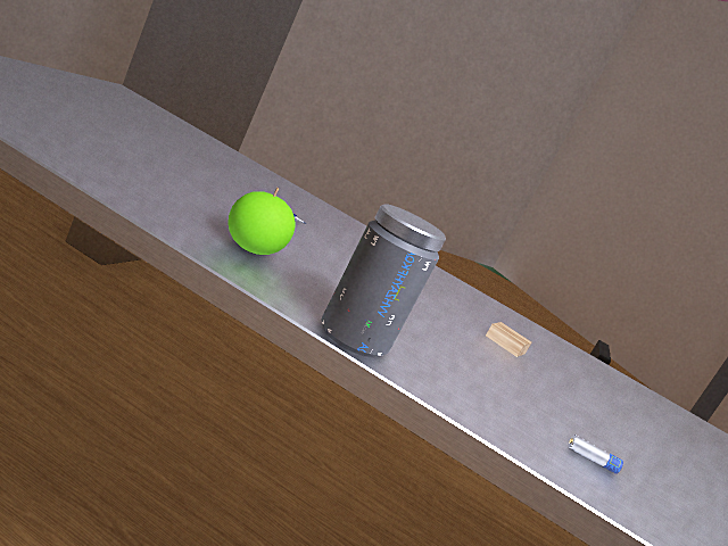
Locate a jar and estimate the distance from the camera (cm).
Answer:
[382,281], 52.8 cm

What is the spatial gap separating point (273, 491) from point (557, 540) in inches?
35.36

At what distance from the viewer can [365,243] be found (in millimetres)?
538

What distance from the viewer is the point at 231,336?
6.752 feet

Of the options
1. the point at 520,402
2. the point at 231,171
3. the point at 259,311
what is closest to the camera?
the point at 259,311

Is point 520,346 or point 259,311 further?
point 520,346

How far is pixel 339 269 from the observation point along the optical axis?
0.761m

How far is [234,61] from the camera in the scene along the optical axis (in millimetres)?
2136

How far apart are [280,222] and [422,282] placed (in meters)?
0.180

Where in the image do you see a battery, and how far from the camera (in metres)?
(595, 454), 0.565 metres

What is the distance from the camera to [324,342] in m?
0.549

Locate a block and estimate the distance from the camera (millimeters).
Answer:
(509,339), 769 millimeters

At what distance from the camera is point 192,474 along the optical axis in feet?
4.567

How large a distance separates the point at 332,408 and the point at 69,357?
741 mm

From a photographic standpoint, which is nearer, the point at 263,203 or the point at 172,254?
the point at 172,254

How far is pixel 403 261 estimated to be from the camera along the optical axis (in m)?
0.522

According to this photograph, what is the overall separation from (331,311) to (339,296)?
0.016 meters

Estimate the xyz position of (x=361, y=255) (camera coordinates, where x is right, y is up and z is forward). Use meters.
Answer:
(-0.002, 0.015, 0.539)

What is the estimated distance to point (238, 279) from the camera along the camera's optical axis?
58.8 centimetres

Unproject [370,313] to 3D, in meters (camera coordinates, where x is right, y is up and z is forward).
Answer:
(0.005, -0.035, 0.536)
